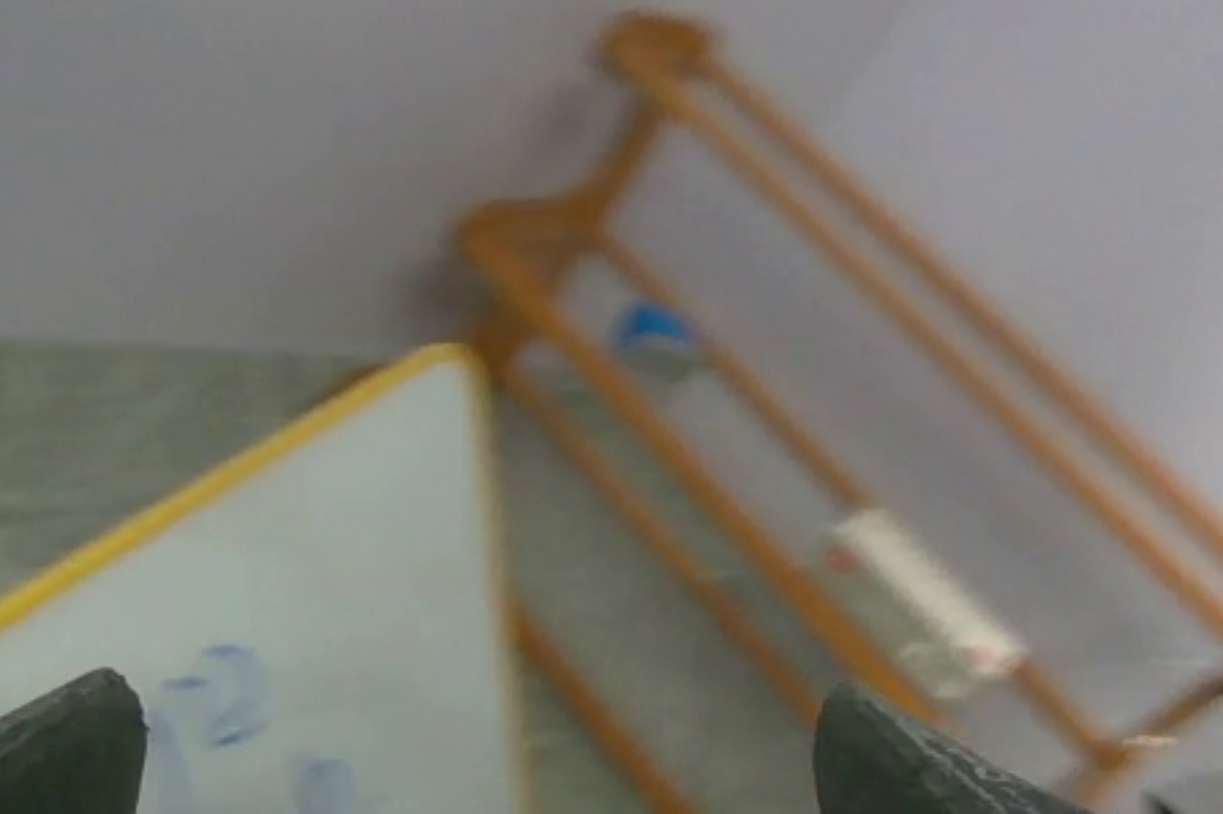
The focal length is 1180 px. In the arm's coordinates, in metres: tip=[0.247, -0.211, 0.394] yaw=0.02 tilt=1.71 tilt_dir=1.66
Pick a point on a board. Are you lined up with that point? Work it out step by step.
Board: at (292, 600)
Where the gripper would land if lowered straight down: below the image
Offset right in the image ≈ 0.010 m
Offset up in the image ≈ 0.184 m
Image right, in the arm's axes = (cos(yaw), sin(yaw)) = (cos(0.02), sin(0.02)) = (1.000, 0.020)
Image up, in the arm's axes = (-sin(yaw), cos(yaw)) = (-0.020, 1.000)
Move = offset right · image right + offset up · image up = 0.010 · (1.000, 0.020) + 0.184 · (-0.020, 1.000) = (0.006, 0.184) m
New position = tip + move = (0.247, -0.211) + (0.006, 0.184) = (0.253, -0.027) m
Distance to move = √(0.006² + 0.184²) = 0.184 m
Lined up (within 0.02 m)? 0.184 ≥ 0.02, so no
